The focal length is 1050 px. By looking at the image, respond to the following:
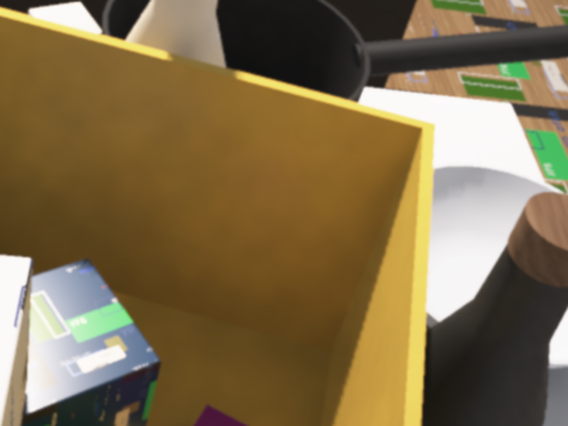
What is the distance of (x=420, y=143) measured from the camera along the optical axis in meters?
0.493

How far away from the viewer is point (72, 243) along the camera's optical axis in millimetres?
580

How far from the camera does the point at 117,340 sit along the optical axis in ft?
1.582

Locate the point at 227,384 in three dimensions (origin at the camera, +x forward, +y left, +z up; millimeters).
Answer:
(573, 31, -93)

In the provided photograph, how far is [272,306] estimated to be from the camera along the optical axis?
1.938 ft

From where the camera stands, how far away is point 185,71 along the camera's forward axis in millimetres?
494

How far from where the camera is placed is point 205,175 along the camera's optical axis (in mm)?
535

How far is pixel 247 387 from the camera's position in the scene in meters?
0.575

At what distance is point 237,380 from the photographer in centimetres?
57.7

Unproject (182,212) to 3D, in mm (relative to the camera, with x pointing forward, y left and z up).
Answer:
(553, 54, 0)

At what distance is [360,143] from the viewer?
508 millimetres
